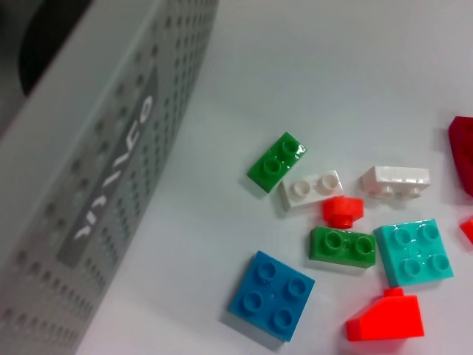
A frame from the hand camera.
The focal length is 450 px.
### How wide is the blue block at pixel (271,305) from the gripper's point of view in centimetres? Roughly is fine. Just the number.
3

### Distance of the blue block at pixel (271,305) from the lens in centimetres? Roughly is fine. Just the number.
21

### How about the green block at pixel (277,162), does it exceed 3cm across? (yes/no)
no

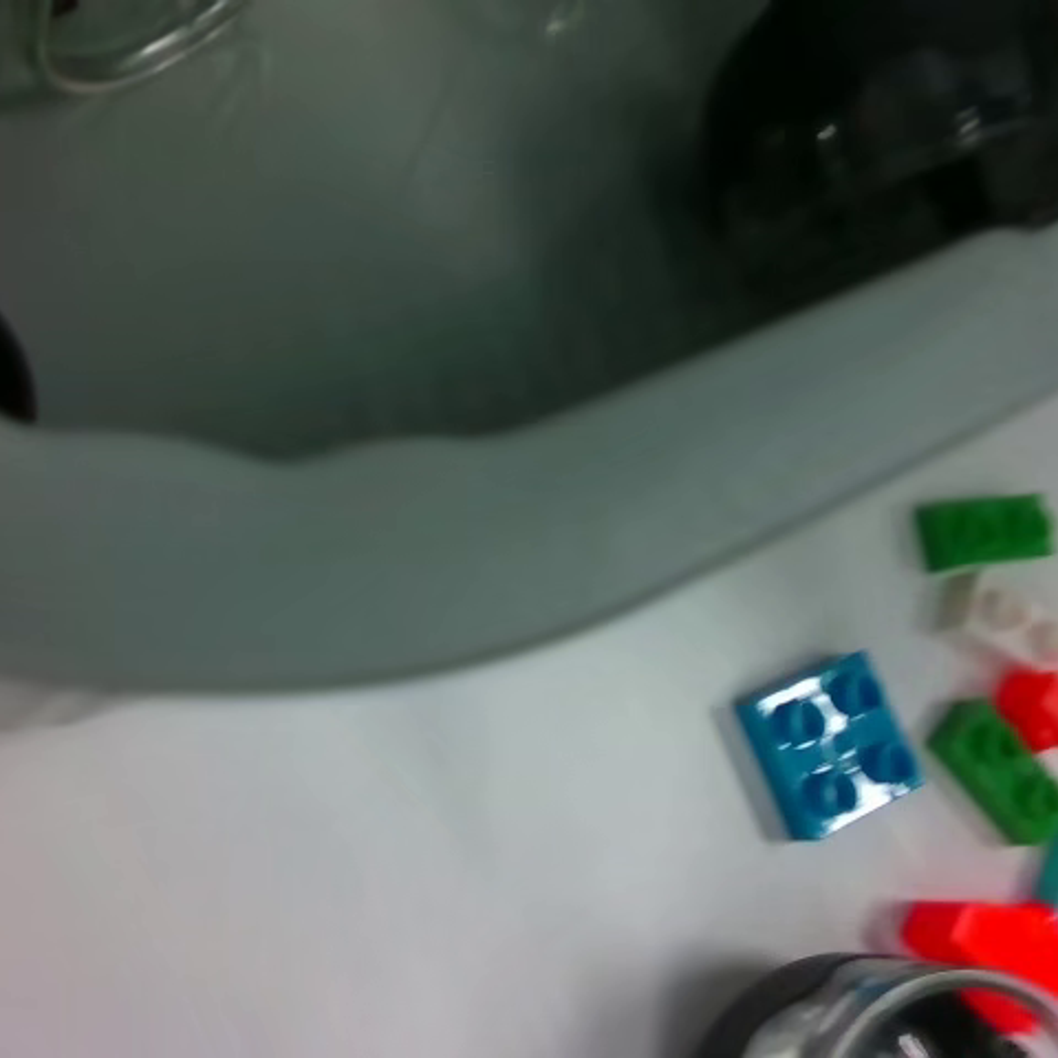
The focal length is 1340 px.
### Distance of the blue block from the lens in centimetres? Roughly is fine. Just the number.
28

